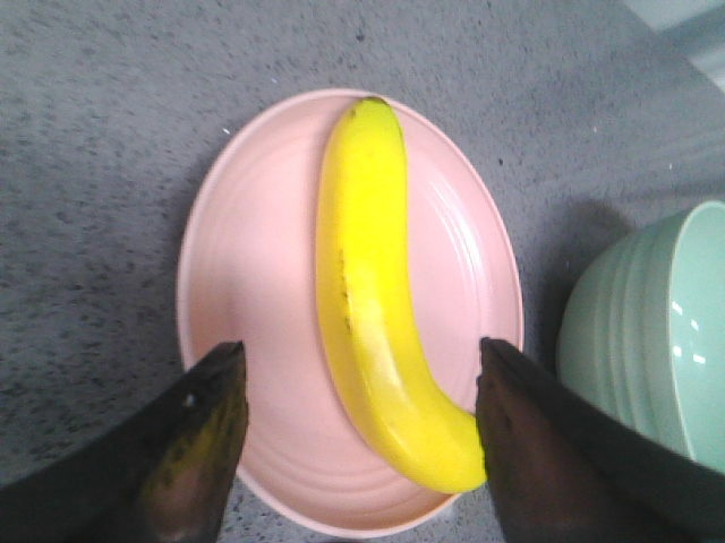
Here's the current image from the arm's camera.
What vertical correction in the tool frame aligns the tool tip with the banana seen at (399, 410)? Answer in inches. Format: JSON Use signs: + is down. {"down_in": 2.8}
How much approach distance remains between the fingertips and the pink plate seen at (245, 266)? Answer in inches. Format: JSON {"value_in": 4.5}
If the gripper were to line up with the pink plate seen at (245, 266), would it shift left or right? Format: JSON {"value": "left"}
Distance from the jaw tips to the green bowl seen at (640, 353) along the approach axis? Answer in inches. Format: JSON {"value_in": 5.5}
